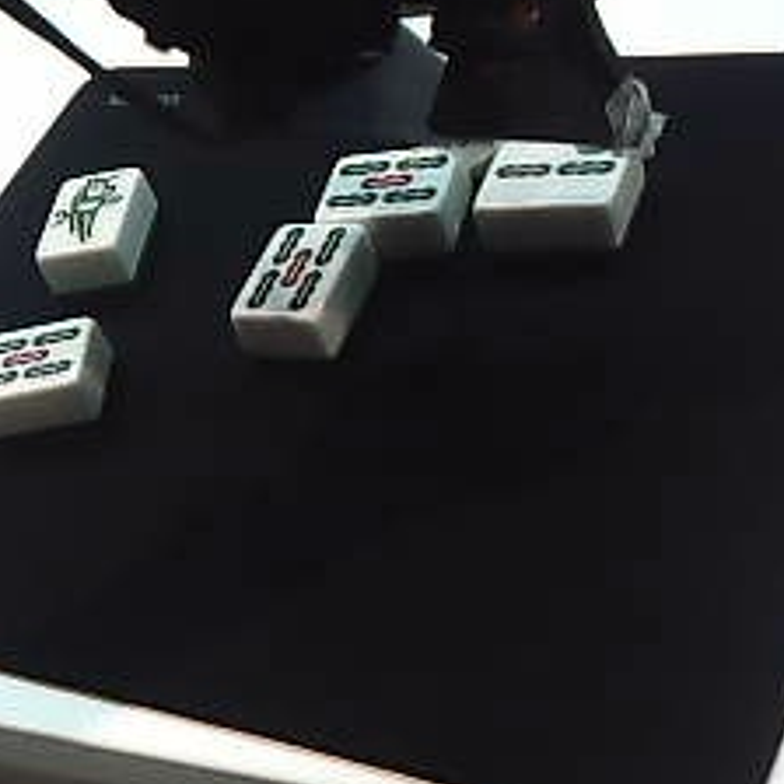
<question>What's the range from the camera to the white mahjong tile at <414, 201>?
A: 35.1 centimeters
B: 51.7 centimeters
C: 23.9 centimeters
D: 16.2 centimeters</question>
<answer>B</answer>
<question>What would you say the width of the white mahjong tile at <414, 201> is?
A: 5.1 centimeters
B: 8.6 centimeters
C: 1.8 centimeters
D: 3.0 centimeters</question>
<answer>A</answer>
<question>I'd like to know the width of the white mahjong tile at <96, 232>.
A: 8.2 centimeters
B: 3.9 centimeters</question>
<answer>B</answer>
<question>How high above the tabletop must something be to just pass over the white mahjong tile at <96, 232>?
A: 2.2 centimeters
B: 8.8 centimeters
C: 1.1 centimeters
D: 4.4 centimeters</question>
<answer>A</answer>
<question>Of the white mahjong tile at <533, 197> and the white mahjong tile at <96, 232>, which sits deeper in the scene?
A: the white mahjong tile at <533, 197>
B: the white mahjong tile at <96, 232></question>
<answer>B</answer>
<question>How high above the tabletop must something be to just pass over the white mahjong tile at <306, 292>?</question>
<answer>2.0 centimeters.</answer>
